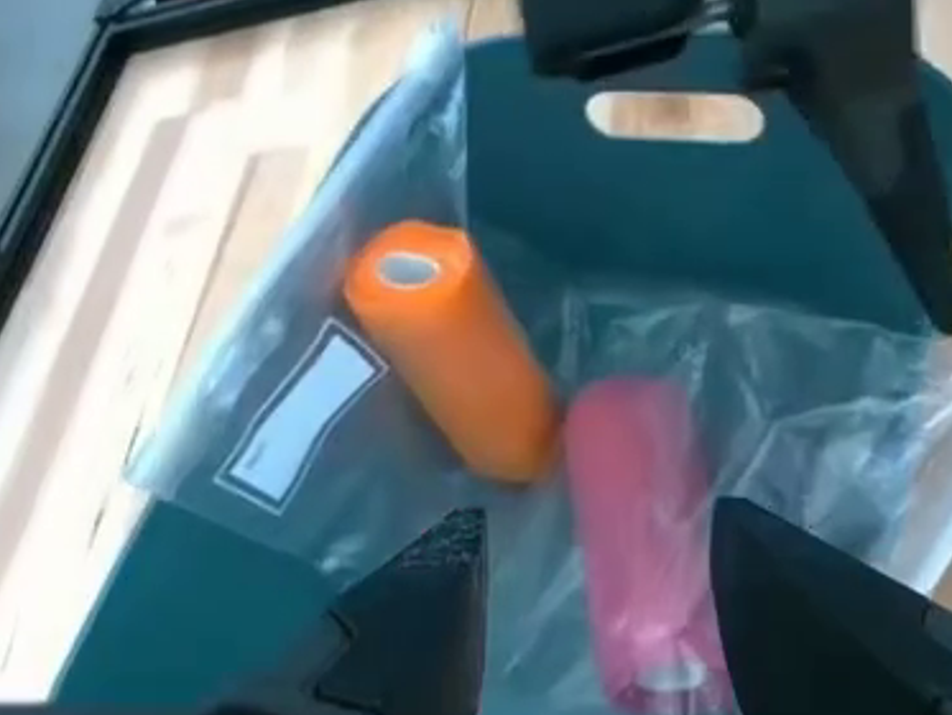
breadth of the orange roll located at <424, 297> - 40 mm.
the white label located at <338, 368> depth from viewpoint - 246 mm.
